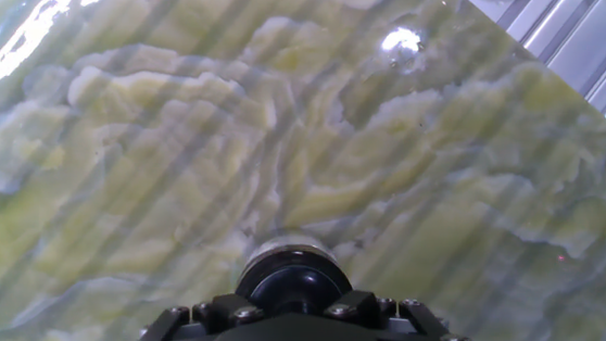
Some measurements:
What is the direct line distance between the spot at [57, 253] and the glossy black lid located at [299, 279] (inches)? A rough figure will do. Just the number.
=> 9
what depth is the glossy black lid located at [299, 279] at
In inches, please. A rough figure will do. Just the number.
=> 8
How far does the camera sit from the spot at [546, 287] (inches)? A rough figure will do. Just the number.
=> 14
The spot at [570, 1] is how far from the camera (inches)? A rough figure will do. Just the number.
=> 14
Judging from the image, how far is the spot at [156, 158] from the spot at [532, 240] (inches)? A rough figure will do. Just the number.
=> 11
